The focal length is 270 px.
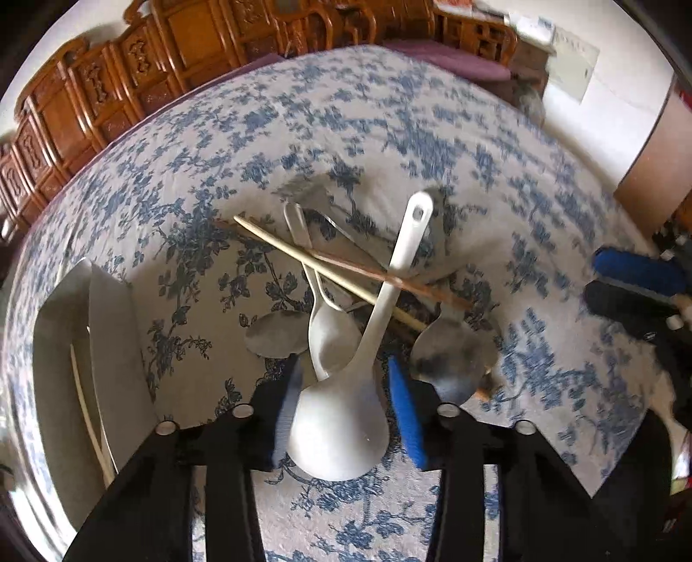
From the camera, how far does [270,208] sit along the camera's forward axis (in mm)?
200

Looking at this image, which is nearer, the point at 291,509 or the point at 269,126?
the point at 291,509

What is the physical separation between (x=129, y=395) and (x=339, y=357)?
13.8cm

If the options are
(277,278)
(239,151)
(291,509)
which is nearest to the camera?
(291,509)

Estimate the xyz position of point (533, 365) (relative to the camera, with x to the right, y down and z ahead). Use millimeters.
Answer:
(120, 45, 135)

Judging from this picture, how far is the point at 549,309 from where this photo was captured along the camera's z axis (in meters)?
0.149

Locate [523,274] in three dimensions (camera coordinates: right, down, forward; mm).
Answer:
(129, -15, 162)

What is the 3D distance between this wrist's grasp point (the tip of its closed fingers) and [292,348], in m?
0.038

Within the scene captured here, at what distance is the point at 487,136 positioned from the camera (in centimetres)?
23.5

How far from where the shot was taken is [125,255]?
7.77 inches

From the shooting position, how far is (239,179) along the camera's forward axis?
22.1 cm

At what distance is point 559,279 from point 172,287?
0.991 ft

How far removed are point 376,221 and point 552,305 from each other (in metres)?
0.146

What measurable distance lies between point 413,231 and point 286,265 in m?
0.086

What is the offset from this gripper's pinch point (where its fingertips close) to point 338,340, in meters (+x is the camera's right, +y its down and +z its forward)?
(-0.003, -0.011, 0.003)

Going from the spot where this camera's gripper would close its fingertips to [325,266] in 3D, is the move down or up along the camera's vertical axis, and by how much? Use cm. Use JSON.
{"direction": "up", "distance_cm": 5.1}

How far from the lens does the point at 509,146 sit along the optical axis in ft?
0.746

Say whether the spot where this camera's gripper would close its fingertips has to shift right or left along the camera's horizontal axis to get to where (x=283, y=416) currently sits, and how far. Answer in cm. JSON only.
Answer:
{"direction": "left", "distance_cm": 2.0}

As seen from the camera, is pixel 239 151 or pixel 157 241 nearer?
pixel 157 241

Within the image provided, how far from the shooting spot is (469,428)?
0.214 ft

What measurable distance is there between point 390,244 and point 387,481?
14.9 centimetres

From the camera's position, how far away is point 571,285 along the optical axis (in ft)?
0.508

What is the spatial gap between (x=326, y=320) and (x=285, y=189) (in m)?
0.129

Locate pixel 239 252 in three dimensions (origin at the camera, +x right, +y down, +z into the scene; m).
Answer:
(-0.078, -0.031, 0.184)

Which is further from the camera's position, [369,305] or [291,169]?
[291,169]

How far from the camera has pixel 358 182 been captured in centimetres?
20.5

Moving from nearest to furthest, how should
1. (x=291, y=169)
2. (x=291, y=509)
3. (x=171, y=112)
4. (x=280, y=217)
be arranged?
(x=291, y=509), (x=280, y=217), (x=291, y=169), (x=171, y=112)
